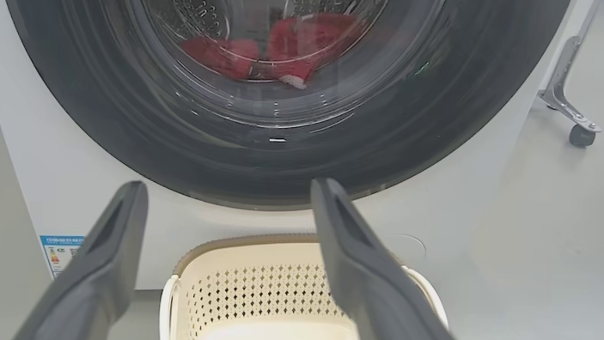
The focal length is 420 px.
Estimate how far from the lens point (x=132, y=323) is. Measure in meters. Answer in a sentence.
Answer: Point (x=132, y=323) appears at a camera distance of 0.539 m.
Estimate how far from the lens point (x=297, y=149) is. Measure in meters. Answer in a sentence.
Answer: Point (x=297, y=149) appears at a camera distance of 0.420 m.
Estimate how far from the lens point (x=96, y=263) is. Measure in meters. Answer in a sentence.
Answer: Point (x=96, y=263) appears at a camera distance of 0.077 m.
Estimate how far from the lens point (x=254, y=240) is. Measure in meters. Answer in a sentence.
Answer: Point (x=254, y=240) appears at a camera distance of 0.519 m.
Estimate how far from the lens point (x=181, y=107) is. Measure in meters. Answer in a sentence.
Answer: Point (x=181, y=107) appears at a camera distance of 0.388 m.
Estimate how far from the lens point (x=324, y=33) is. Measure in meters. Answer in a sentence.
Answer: Point (x=324, y=33) appears at a camera distance of 0.466 m.
